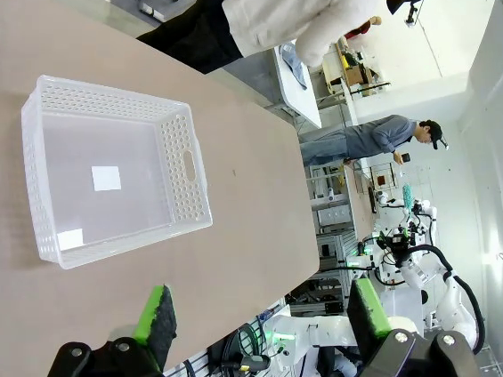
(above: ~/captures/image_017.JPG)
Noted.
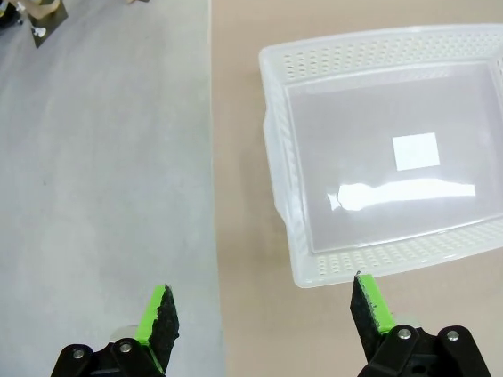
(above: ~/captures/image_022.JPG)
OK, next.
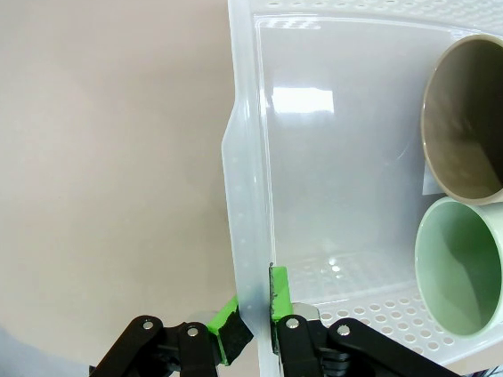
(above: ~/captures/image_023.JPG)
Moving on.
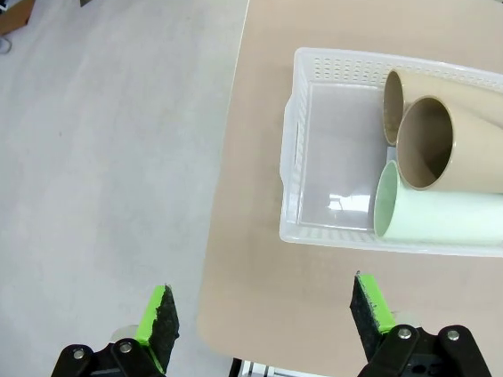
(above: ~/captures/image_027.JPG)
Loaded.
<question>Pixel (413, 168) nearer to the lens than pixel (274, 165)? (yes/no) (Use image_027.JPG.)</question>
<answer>yes</answer>
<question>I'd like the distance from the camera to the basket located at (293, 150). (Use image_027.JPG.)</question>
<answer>35 centimeters from the camera.</answer>
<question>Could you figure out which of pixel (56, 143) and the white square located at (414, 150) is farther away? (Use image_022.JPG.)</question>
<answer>That's pixel (56, 143).</answer>
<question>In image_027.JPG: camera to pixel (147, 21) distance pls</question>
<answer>I'd estimate 144 centimeters.</answer>
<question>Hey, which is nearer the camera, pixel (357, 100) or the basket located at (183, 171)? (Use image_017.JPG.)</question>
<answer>It looks like the basket located at (183, 171) is nearer.</answer>
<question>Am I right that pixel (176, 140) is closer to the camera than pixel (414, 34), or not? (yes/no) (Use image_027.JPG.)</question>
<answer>no</answer>
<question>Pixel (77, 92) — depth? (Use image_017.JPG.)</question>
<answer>It's about 35 centimeters away.</answer>
